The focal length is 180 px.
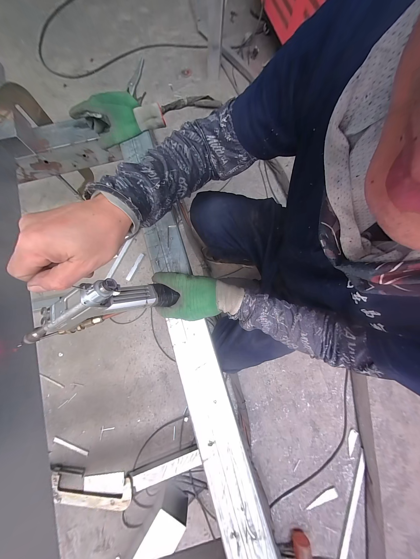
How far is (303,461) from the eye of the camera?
2.378 feet

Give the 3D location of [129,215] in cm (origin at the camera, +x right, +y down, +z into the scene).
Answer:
(-9.1, -7.2, 20.0)

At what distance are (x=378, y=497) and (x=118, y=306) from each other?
3.974 feet

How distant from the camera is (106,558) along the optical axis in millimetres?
664

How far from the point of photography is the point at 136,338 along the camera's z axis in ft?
2.632

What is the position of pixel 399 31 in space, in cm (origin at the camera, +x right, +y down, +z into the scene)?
(10.6, -13.9, 9.9)

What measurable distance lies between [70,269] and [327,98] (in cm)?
31.9

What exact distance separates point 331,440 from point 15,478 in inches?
40.71

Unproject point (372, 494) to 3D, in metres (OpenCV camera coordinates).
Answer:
(0.637, 0.844, 0.693)

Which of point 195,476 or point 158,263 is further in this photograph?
point 195,476

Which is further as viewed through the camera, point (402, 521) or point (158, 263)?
point (402, 521)

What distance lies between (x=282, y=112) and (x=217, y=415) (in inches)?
19.06

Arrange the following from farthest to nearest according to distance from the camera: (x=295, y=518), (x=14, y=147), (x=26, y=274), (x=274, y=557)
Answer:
(x=295, y=518), (x=14, y=147), (x=274, y=557), (x=26, y=274)

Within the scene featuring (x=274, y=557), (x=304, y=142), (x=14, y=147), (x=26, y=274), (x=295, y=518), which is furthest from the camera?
(x=295, y=518)

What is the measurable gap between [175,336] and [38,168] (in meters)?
0.614

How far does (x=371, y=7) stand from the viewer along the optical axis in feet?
0.468

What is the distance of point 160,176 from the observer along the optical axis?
0.236m

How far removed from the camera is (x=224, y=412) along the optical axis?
1.106ft

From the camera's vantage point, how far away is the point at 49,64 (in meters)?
1.171

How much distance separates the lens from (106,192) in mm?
190

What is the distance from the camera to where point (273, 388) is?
30.29 inches

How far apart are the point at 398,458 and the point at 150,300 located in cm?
121.5
